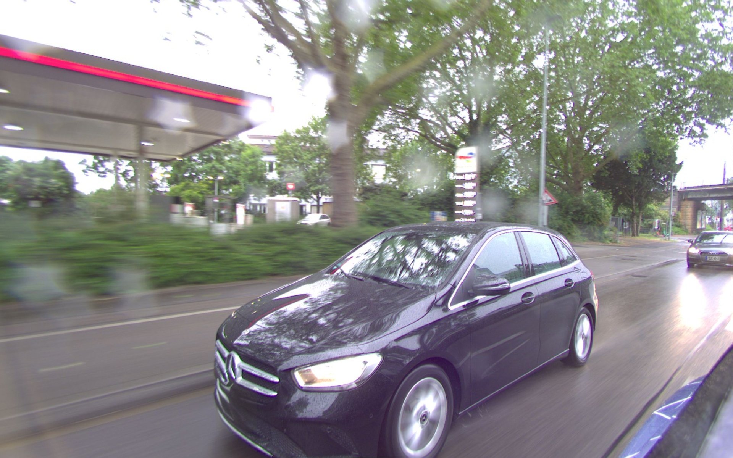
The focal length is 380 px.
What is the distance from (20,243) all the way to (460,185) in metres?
13.8

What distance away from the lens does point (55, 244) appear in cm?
614

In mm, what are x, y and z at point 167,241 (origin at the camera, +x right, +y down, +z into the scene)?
(-3905, 326, 7602)

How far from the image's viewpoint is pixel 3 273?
18.3ft

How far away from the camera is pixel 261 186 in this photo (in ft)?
150

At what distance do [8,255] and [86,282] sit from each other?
1.15 metres

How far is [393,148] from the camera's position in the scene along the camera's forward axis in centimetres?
3423

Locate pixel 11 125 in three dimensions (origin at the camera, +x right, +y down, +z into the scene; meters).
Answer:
(-15.63, -4.25, 16.91)

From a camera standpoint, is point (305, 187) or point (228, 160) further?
point (228, 160)

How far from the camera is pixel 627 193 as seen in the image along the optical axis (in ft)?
132

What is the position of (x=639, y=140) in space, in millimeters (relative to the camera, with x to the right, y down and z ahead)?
(22972, -6715, 31299)

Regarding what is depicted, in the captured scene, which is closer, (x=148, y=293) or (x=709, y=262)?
(x=148, y=293)

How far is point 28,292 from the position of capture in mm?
5813

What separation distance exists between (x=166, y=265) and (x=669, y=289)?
36.9 ft

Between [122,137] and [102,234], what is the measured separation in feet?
52.2

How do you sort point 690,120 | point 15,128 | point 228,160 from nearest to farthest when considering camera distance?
point 15,128 < point 690,120 < point 228,160

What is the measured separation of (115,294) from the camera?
6394mm

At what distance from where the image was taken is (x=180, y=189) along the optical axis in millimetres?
42259

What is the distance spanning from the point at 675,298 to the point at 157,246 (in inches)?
412

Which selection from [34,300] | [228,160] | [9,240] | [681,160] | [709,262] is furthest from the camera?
[228,160]

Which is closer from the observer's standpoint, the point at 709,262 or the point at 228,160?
the point at 709,262

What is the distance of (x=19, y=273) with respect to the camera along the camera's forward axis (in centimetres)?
581

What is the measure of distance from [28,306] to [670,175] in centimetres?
4871
